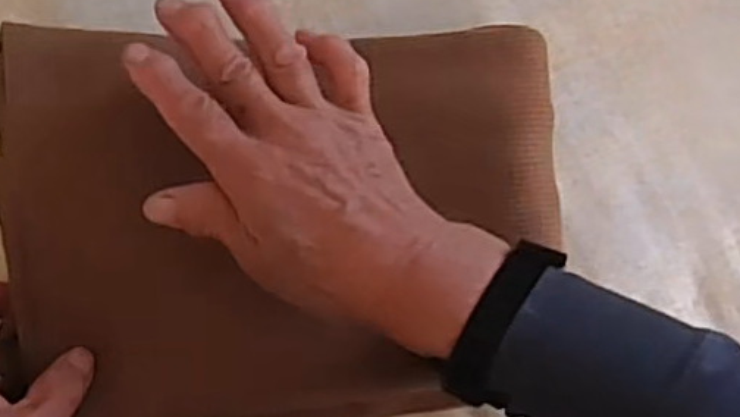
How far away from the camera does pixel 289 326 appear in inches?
18.98

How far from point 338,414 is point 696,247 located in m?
0.228

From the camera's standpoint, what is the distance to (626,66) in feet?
1.786

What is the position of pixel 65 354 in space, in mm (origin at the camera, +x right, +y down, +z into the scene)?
(-158, 76, 462)

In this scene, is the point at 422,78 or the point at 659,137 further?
the point at 659,137

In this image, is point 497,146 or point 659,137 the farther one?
point 659,137

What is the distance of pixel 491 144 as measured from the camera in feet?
1.566

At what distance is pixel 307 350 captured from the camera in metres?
0.482

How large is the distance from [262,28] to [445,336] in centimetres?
16.6

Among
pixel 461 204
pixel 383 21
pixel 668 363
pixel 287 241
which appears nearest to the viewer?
pixel 668 363

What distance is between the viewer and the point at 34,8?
0.489 meters

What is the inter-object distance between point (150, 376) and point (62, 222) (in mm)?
94

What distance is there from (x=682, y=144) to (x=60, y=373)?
0.370m

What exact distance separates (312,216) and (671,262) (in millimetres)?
243

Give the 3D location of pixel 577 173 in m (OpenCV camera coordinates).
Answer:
(0.117, -0.020, 0.530)

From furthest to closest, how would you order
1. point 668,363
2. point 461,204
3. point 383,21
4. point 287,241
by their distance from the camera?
point 383,21 > point 461,204 > point 287,241 > point 668,363

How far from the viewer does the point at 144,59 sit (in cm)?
41.3

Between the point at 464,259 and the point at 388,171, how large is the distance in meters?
0.061

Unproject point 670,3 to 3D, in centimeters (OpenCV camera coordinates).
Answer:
(17.6, -12.1, 55.4)

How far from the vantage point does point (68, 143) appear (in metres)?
0.463

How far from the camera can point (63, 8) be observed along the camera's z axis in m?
0.492

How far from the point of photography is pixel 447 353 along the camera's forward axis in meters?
0.381
